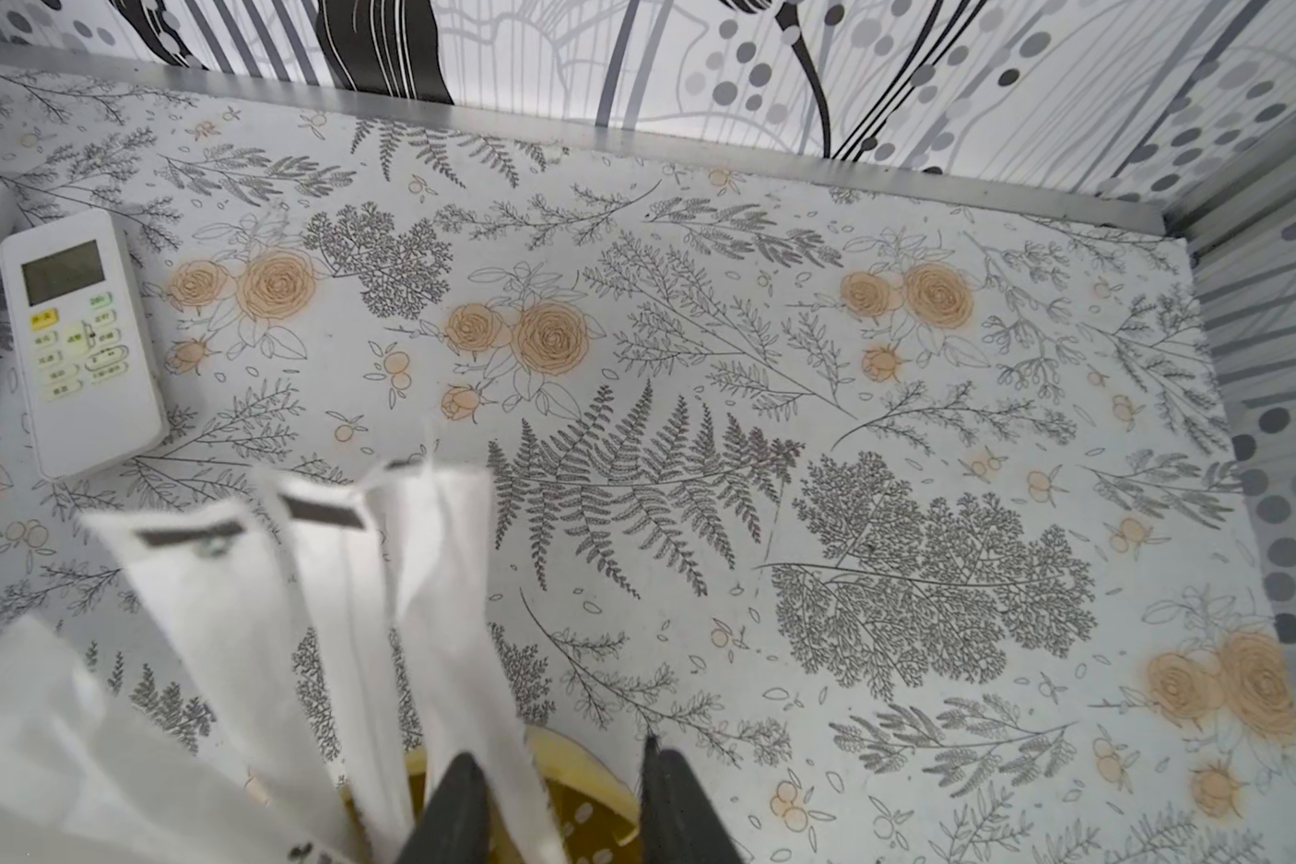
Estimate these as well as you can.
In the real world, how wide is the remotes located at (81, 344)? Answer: around 5.9 centimetres
